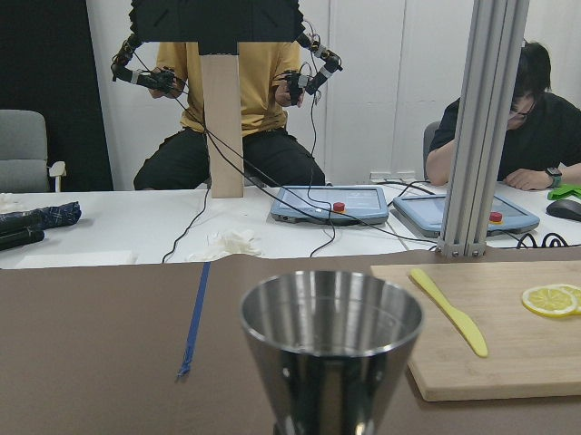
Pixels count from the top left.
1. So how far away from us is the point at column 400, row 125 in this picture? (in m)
2.551 meters.
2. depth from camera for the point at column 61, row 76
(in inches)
83.2 inches.
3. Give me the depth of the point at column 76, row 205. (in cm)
105.3 centimeters.
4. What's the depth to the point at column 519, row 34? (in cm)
54.3 centimeters.
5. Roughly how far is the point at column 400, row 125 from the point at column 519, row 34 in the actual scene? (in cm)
206.8 centimeters.
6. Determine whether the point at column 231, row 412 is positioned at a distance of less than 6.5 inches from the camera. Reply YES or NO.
NO.
